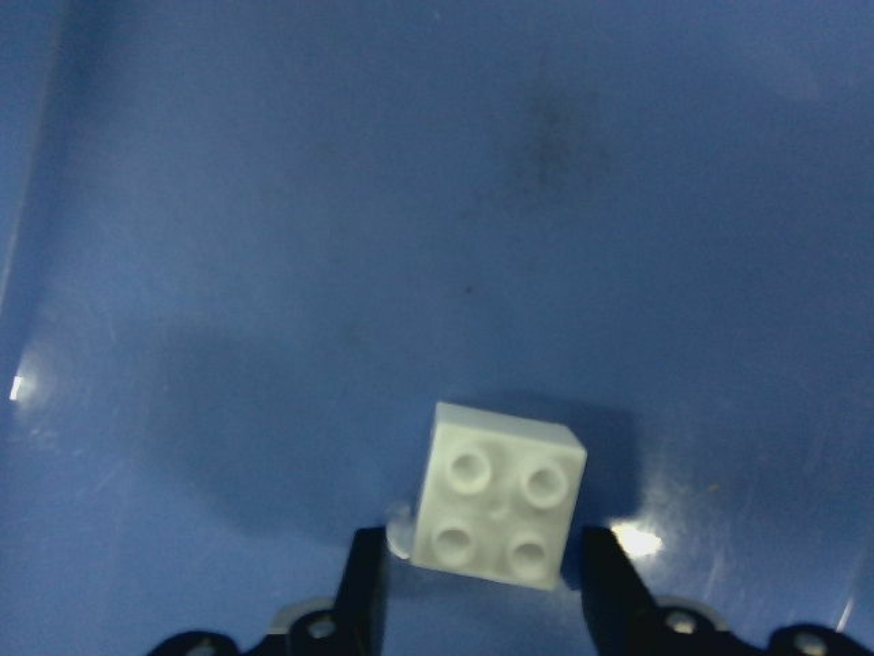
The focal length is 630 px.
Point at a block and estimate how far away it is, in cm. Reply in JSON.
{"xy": [501, 477], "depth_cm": 13.5}
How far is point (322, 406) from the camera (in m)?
0.154
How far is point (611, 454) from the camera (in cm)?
15.6
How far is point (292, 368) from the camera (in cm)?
15.3
